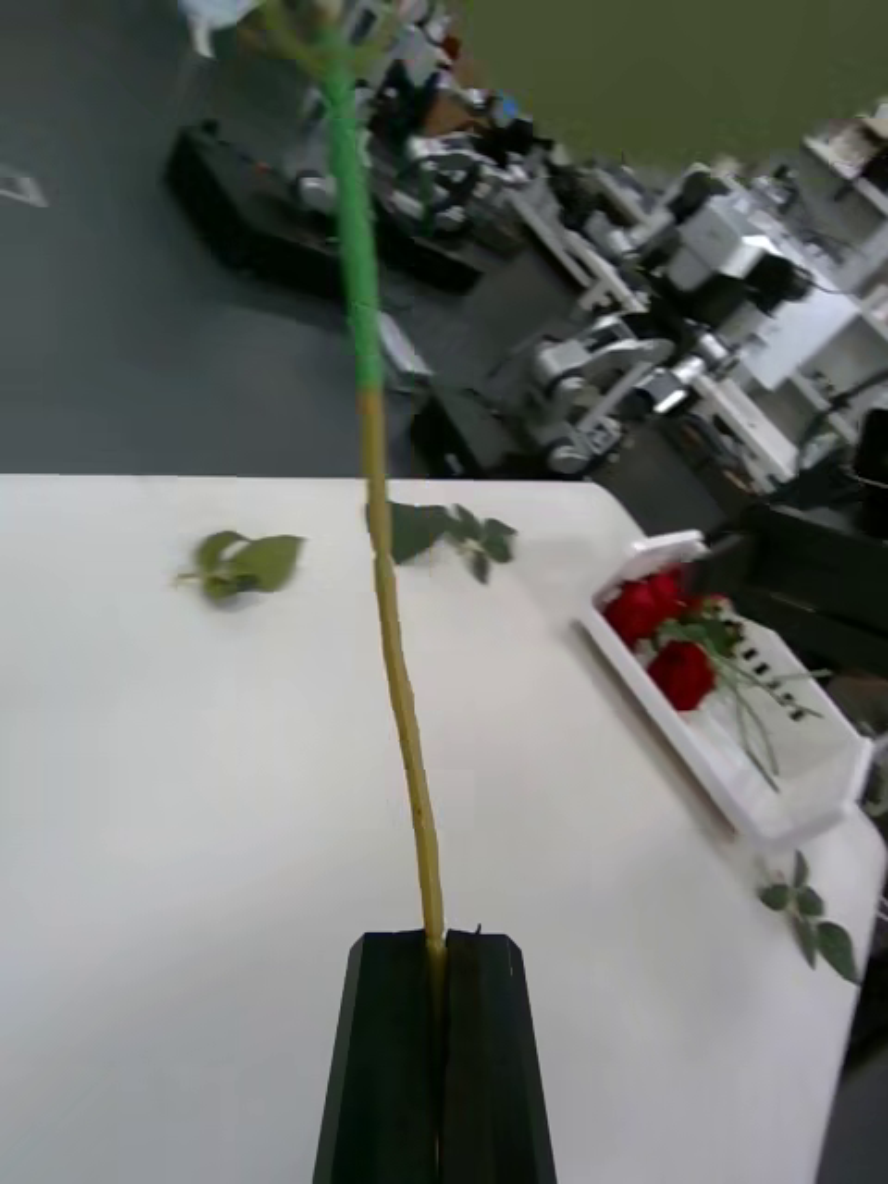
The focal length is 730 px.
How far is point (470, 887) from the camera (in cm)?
52.6
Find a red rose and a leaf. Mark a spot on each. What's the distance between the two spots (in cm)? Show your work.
Red rose: pixel (685, 676), depth ≈ 82.8 cm
Leaf: pixel (837, 948), depth ≈ 77.8 cm
Offset in the image plane ≈ 32.7 cm
Depth offset = 82.8 - 77.8 = 5.0 cm
Straight-line distance = sqrt(offset in the image plane^2 + depth offset^2) = sqrt(32.7^2 + 5.0^2) = 33.1 cm
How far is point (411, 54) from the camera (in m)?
2.390
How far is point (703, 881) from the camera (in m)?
0.712
